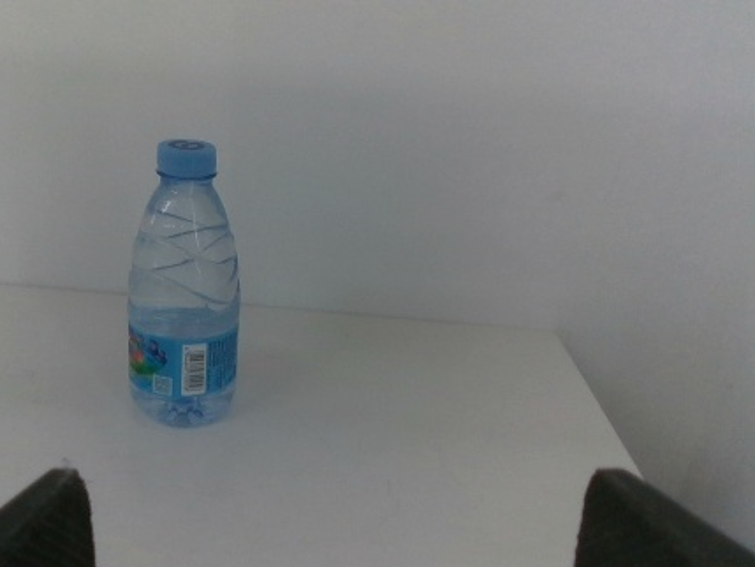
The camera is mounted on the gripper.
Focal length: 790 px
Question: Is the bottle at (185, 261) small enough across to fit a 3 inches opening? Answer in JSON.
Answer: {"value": true}

